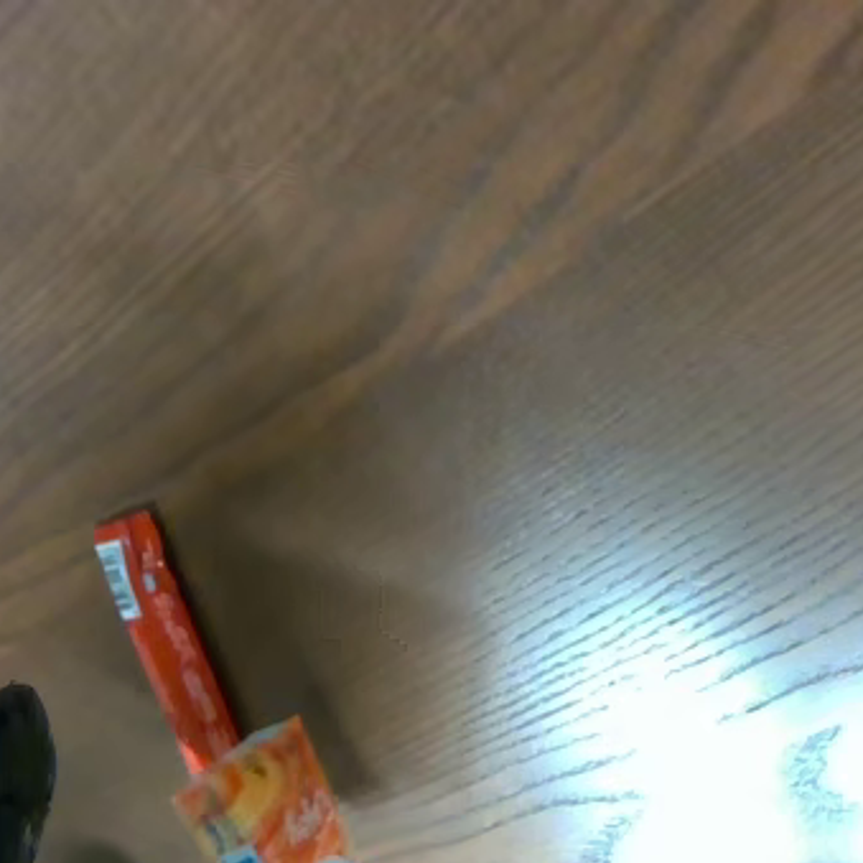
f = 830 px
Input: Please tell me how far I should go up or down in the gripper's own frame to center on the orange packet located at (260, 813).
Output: down by 15.7 cm
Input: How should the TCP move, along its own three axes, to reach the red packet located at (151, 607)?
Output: left by 12.5 cm / down by 12.6 cm / forward by 20.8 cm
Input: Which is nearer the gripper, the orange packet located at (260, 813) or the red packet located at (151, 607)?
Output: the orange packet
